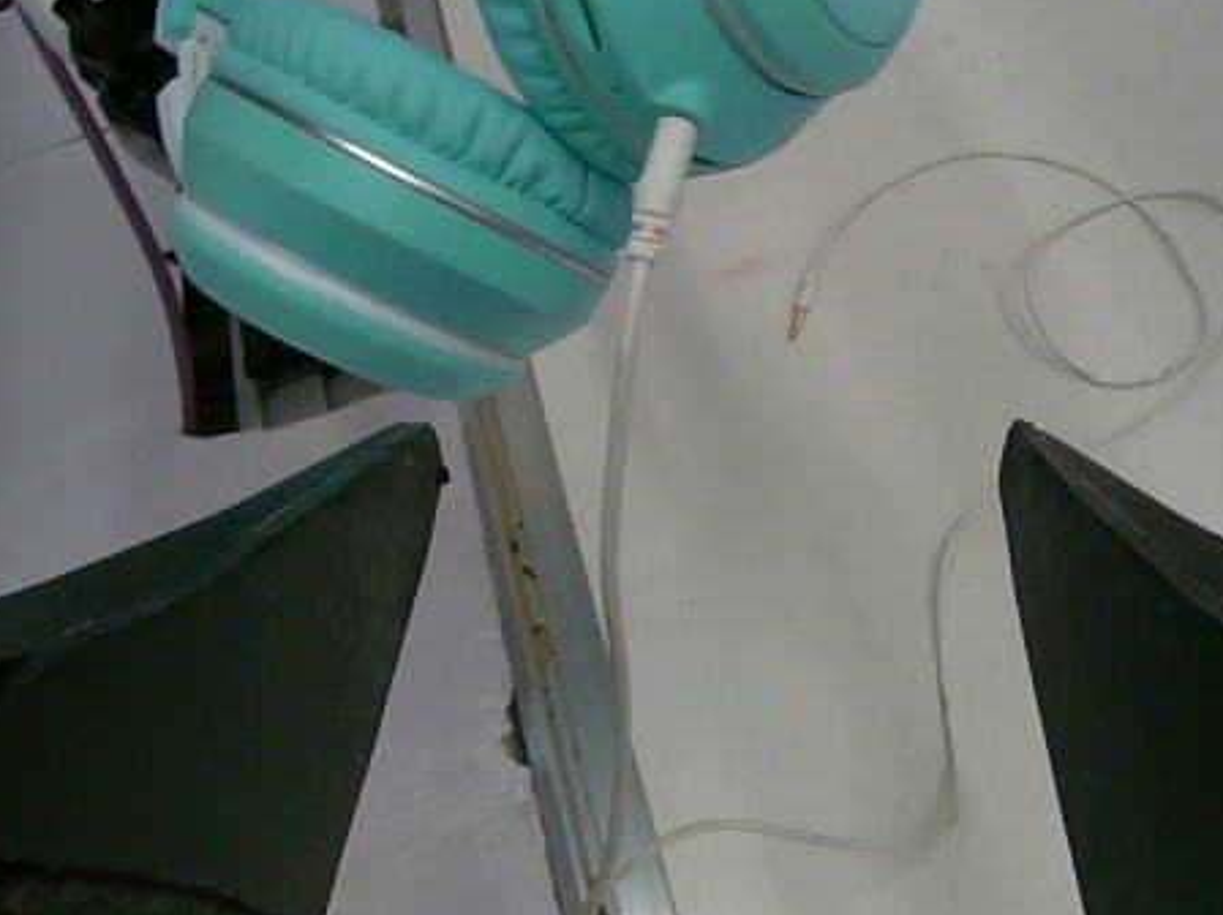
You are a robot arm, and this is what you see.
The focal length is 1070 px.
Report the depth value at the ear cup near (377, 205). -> It's roughly 18 centimeters from the lens.
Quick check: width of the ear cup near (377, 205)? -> The ear cup near (377, 205): about 8 centimeters.
